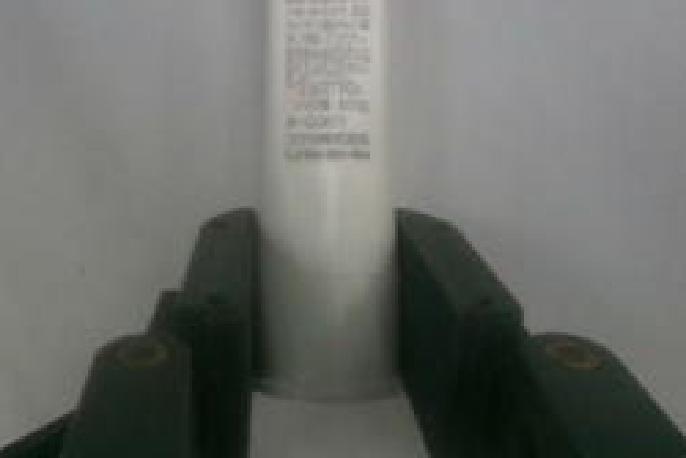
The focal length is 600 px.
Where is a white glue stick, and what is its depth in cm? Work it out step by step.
Pixel: (325, 344)
Edges: (264, 143), (385, 143)
Size in the image = 385 - 264 = 121 px
Real size ≈ 1.6 cm
Depth = focal length × real size / size in the image = 600 × 1.6 / 121 = 7.9 cm
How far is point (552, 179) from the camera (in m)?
0.107
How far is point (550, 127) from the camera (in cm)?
10.8
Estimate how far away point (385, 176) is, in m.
0.081
